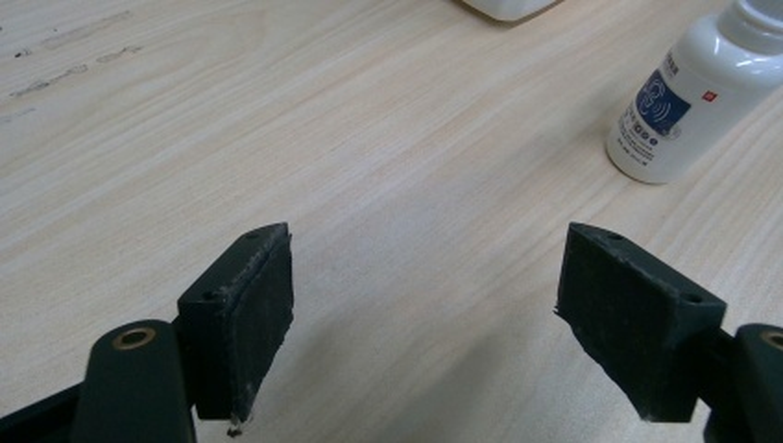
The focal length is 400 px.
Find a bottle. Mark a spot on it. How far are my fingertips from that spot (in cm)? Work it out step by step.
Where the fingertips would meet: pixel (425, 248), depth ≈ 11.4 cm
Bottle: pixel (719, 72), depth ≈ 11.2 cm
Ahead = object depth - fingertip depth = 11.2 - 11.4 = -0.2 cm
Right of the fingertips ≈ 8.3 cm
Down from the fingertips ≈ -4.9 cm
Total distance = sqrt(ahead^2 + right^2 + down^2) = sqrt((-0.2)^2 + 8.3^2 + (-4.9)^2) = 9.6 cm
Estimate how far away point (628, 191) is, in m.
0.15
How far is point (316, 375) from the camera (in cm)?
11.6
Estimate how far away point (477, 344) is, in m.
0.12
